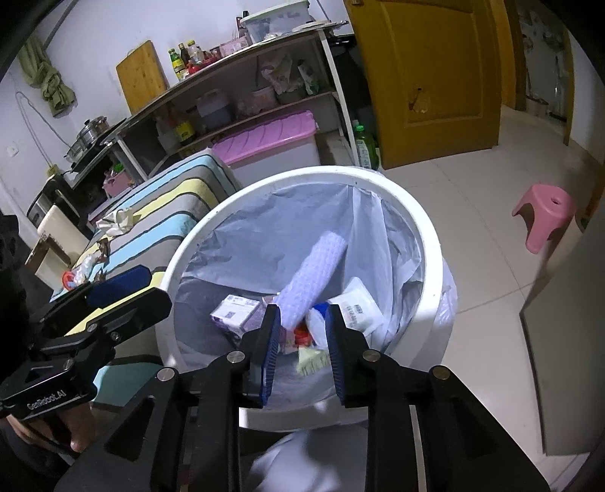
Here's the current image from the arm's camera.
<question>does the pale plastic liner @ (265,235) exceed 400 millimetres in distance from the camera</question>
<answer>No.</answer>
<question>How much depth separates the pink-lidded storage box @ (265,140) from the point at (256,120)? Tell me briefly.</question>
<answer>Approximately 179 millimetres.</answer>
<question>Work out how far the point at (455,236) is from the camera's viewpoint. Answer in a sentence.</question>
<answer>The depth is 704 millimetres.</answer>
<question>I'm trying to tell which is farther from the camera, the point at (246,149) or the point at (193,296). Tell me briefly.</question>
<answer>the point at (246,149)</answer>
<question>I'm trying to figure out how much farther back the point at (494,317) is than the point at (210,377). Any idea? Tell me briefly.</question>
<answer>About 428 millimetres further away.</answer>
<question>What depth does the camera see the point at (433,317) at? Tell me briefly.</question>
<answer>Roughly 108 millimetres from the viewpoint.</answer>
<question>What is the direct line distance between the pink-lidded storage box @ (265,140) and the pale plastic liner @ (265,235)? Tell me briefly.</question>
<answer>753 millimetres</answer>
